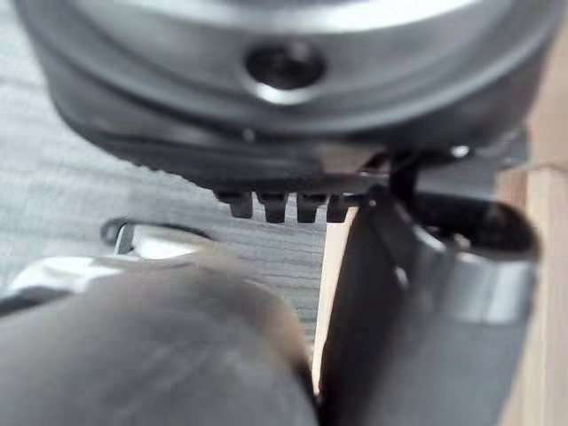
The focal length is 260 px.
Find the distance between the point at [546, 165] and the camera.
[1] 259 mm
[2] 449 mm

[1] 259 mm

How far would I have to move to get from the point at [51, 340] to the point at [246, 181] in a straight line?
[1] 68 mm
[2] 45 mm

[1] 68 mm

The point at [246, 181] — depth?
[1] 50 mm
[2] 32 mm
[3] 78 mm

[3] 78 mm

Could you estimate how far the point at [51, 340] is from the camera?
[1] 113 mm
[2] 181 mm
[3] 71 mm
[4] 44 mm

[3] 71 mm

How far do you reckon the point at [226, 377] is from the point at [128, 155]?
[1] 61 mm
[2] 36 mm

[1] 61 mm

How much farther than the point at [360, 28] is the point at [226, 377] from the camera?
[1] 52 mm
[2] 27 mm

[2] 27 mm

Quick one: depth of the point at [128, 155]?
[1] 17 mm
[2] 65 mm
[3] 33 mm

[2] 65 mm

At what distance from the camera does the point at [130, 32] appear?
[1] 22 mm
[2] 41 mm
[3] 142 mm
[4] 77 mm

[2] 41 mm

